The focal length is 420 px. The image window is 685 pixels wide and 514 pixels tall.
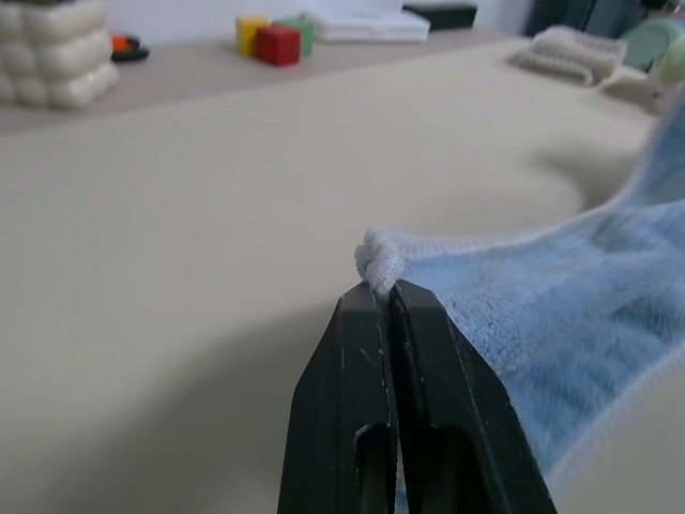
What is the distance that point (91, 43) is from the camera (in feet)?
1.20

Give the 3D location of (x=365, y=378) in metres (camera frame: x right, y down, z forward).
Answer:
(0.004, 0.018, 0.064)

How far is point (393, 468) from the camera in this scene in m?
0.06

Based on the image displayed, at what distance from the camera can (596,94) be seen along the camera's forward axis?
56.5 cm

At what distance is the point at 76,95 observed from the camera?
35.8cm

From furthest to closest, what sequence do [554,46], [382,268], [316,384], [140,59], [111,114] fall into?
1. [554,46]
2. [140,59]
3. [111,114]
4. [382,268]
5. [316,384]

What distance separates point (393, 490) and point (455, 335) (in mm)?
26

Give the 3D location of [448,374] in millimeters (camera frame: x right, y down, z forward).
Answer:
(16, 18, 65)

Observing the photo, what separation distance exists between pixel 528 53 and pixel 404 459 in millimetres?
693

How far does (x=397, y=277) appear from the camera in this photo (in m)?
0.09

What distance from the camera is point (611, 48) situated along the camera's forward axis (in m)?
0.64

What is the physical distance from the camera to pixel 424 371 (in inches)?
2.55

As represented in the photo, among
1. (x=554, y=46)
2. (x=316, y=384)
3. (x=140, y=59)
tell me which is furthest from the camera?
(x=554, y=46)

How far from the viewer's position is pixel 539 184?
0.33m

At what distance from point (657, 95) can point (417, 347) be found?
0.67 meters

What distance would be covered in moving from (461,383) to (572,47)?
0.69 m

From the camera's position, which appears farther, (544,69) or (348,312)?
(544,69)

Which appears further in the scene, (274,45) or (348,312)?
(274,45)

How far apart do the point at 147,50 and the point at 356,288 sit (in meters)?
0.51

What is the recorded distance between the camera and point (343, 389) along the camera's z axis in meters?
0.06

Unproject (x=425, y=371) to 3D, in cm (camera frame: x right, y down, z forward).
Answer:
(1.3, 1.7, 6.5)

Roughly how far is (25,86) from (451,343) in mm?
431

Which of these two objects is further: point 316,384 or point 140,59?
point 140,59
